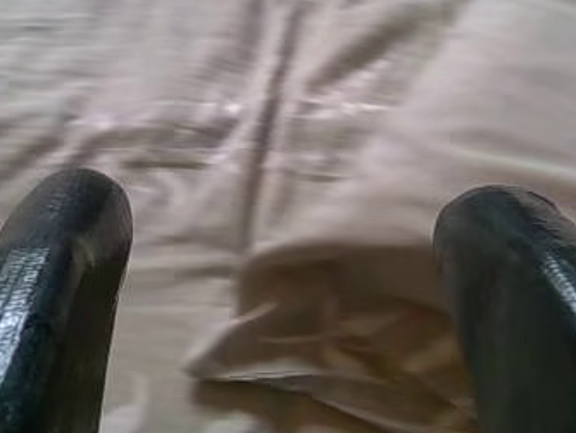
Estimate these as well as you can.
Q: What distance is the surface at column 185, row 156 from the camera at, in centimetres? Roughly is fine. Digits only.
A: 47
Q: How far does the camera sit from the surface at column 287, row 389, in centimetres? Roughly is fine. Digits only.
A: 38
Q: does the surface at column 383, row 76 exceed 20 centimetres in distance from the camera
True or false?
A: true
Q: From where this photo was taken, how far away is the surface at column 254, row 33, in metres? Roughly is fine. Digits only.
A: 0.53
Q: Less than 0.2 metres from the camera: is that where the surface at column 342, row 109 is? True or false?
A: false
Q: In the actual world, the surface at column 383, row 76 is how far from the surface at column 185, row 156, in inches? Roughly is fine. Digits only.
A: 6
